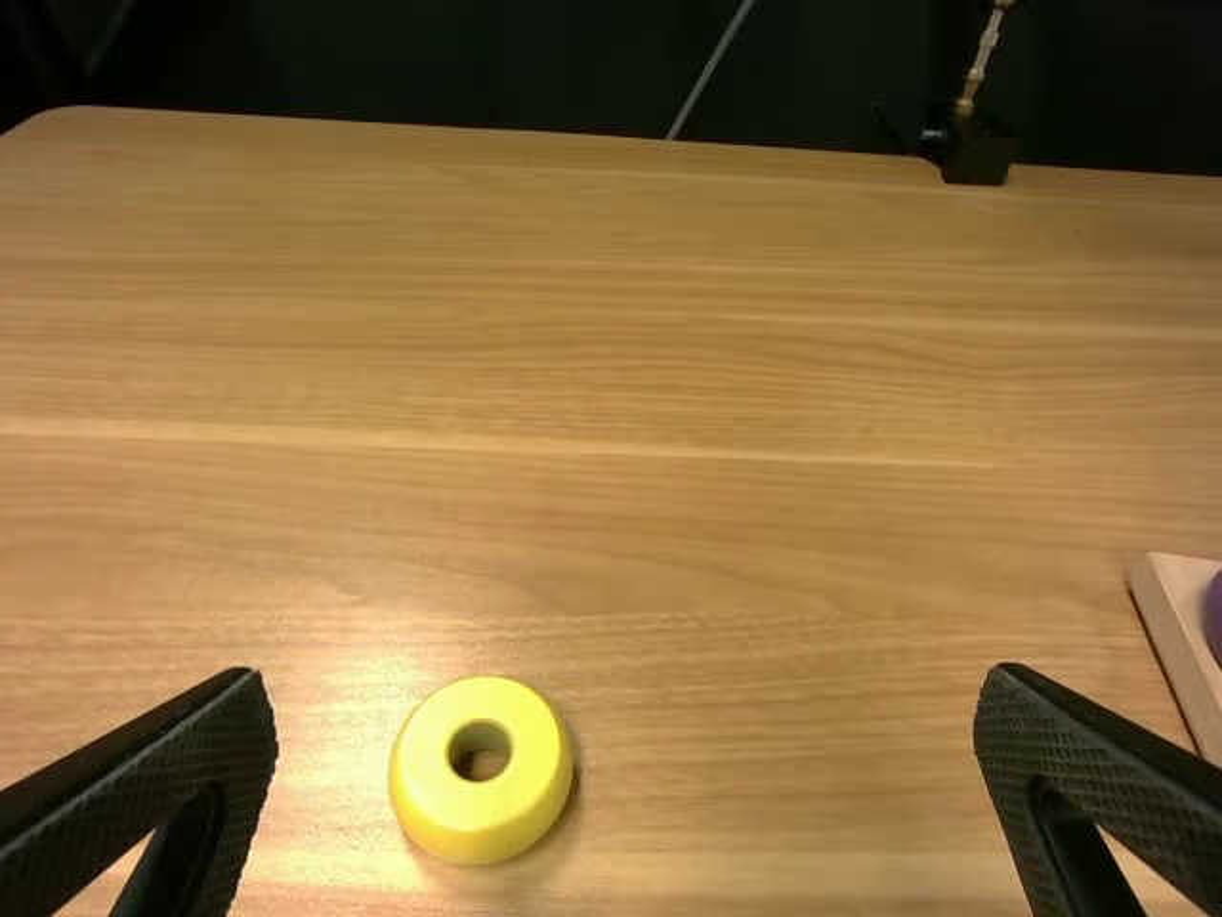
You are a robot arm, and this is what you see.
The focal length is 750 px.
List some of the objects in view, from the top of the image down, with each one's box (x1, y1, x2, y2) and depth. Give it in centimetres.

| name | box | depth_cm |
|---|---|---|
| black metal clamp | [918, 0, 1020, 185] | 53.0 |
| wooden board | [1130, 554, 1222, 766] | 25.0 |
| yellow ring | [390, 676, 573, 865] | 18.0 |

